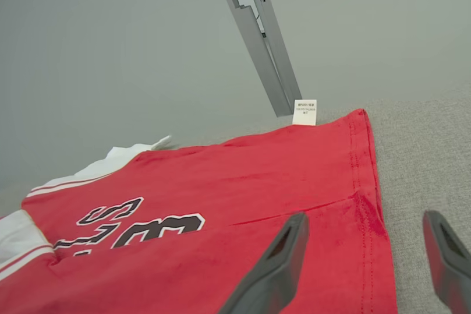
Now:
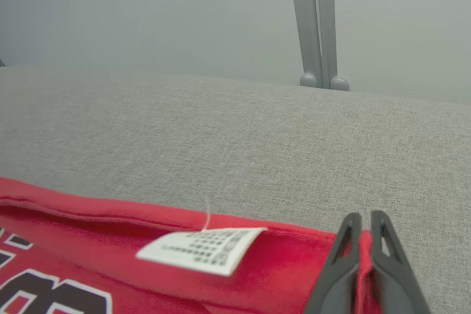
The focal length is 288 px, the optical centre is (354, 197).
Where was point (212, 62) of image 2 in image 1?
[194, 134]
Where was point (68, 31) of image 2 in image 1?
[55, 148]
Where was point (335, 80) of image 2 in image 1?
hidden
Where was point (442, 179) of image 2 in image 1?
[424, 129]
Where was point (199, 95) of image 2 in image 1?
[207, 142]
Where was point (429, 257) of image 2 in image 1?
[436, 175]
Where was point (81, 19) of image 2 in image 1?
[65, 134]
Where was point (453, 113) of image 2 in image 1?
[414, 91]
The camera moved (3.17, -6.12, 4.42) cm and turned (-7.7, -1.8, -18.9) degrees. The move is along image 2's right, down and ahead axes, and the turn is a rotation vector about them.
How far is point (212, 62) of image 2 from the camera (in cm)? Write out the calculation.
Match in image 1: (194, 134)
Lens distortion: small
With the camera's turn undone = (194, 134) rotated by (7.7, 1.8, 18.9) degrees = (234, 44)
Shift in x = 234 - 212 = 22 px
Pixels from centre = 234 - 354 = -120 px
Depth = (focal length * move right - pixels from centre * move ahead) / shift = (288 * 3.17 - (-120) * 4.42) / 22 = (912.96 - (-530.4)) / 22 = 1443.36 / 22 = 65.6 cm
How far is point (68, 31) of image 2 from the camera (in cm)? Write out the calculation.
Match in image 1: (55, 148)
Lens distortion: too large to triangulate
Depth by eye: about 66.1 cm
